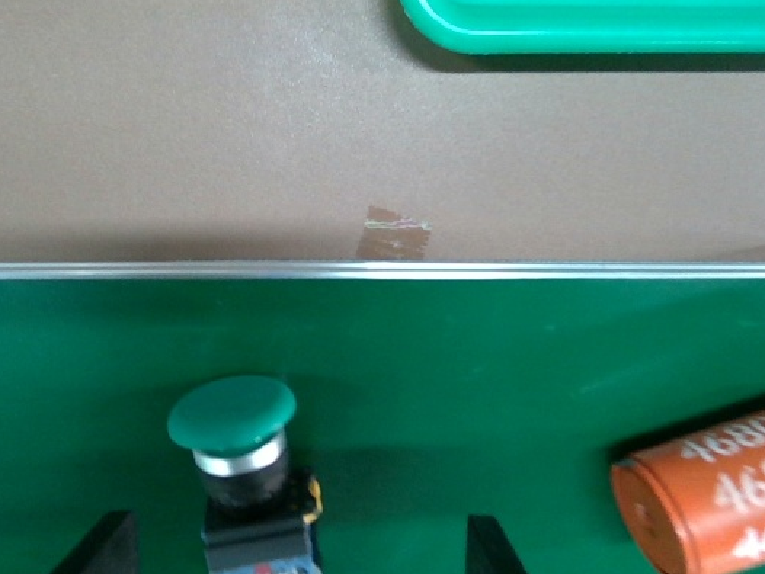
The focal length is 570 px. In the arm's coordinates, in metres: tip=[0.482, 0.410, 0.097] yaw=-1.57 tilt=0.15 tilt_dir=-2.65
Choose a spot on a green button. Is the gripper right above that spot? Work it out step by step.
Green button: pixel (246, 497)
Where the gripper would land: (306, 512)
Error right in the image ≈ -0.018 m
Error up in the image ≈ 0.005 m
Image right, in the arm's axes = (cos(yaw), sin(yaw)) = (cos(-1.57), sin(-1.57)) = (0.001, -1.000)
Image up, in the arm's axes = (-sin(yaw), cos(yaw)) = (1.000, 0.001)
Move = error right × image right + error up × image up = -0.018 × (0.001, -1.000) + 0.005 × (1.000, 0.001) = (0.005, 0.018) m
New position = tip + move = (0.482, 0.410) + (0.005, 0.018) = (0.487, 0.428) m
Length of the move = √(0.005² + 0.018²) = 0.019 m
Lined up (within 0.02 m)? 0.019 < 0.02, so yes
